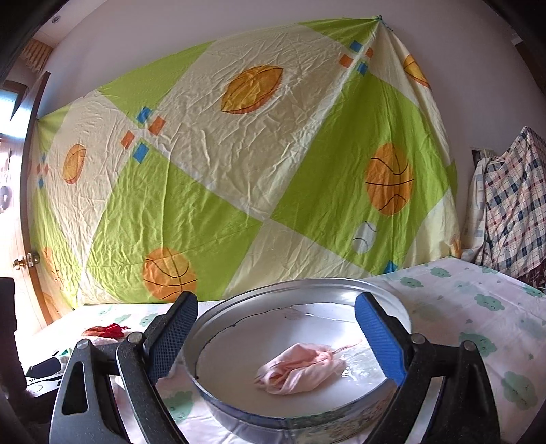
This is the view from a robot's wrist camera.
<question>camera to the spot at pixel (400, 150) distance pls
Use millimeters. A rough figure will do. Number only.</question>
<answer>402</answer>
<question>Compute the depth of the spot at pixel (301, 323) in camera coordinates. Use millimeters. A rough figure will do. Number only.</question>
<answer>321</answer>
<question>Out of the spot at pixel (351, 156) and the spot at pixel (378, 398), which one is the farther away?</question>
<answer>spot at pixel (351, 156)</answer>
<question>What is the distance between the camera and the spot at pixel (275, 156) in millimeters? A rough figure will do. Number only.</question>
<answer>399</answer>
